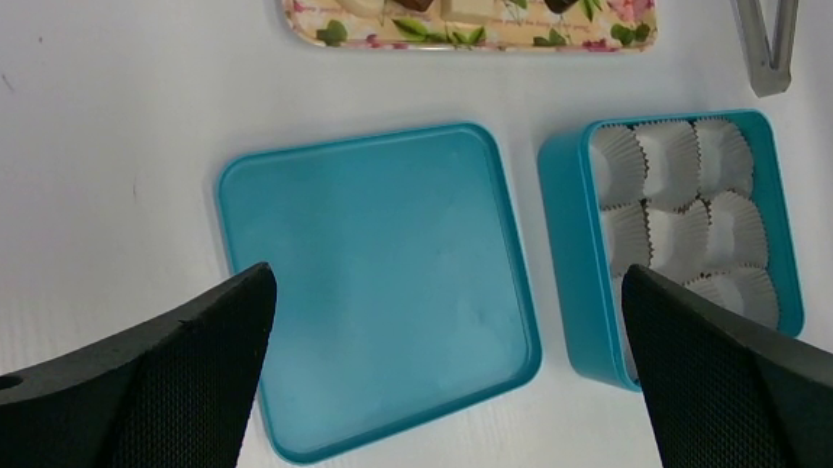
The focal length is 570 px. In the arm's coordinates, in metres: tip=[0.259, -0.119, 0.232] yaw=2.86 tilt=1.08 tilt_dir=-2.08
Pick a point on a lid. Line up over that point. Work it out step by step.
Lid: at (380, 278)
Going straight down, the gripper lands at: (311, 289)
Error right in the picture ≈ 0.043 m
Error up in the picture ≈ 0.007 m
Picture right, in the arm's axes = (cos(yaw), sin(yaw)) = (cos(2.86), sin(2.86)) = (-0.961, 0.278)
Picture up, in the arm's axes = (-sin(yaw), cos(yaw)) = (-0.278, -0.961)
Move = error right * picture right + error up * picture up = 0.043 * (-0.961, 0.278) + 0.007 * (-0.278, -0.961) = (-0.043, 0.005) m
New position = tip + move = (0.259, -0.119) + (-0.043, 0.005) = (0.216, -0.114) m
Distance to move = sqrt((-0.043)^2 + 0.005^2) = 0.043 m
Lined up to begin with (within 0.02 m)? 0.043 >= 0.02, so no
